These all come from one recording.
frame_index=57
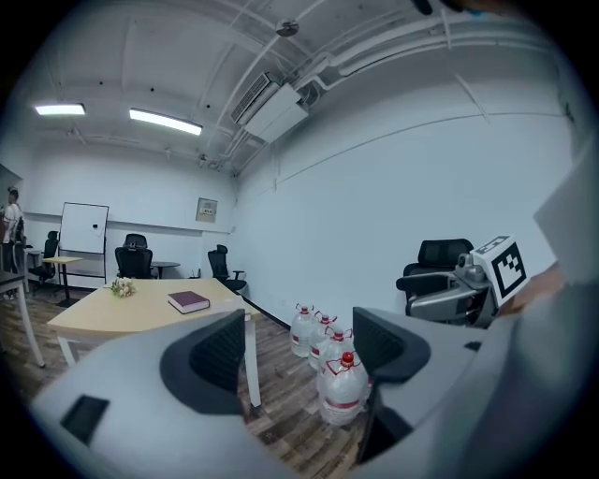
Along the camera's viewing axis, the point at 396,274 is 0.95 meters out.
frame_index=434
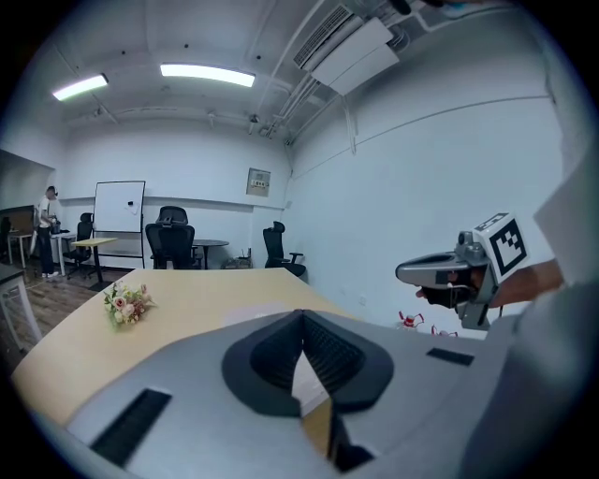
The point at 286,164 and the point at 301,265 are 2.21 meters apart.
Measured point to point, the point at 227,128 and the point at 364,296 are 3.67 meters apart.
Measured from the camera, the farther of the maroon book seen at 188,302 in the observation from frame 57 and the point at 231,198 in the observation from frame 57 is the point at 231,198 in the observation from frame 57.
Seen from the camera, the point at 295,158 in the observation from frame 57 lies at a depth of 1.87 meters.
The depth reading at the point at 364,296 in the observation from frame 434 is 1.33 meters.
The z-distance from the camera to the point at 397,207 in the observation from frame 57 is 0.97 meters.
